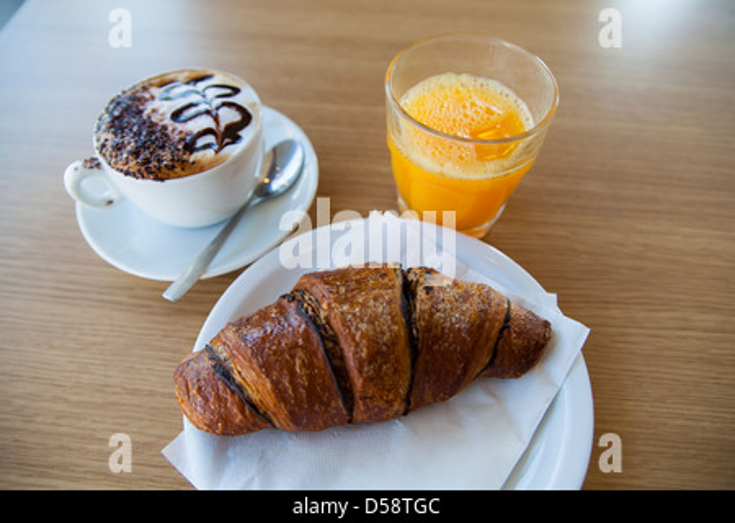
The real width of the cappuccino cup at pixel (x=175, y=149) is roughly nine centimetres.
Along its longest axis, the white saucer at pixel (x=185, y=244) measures thirteen centimetres.
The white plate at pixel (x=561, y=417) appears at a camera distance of twenty-six centimetres.
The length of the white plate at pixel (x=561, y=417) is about sixteen centimetres.
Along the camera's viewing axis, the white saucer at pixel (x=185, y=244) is thirty-four centimetres out.
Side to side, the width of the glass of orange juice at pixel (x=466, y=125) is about nine centimetres.
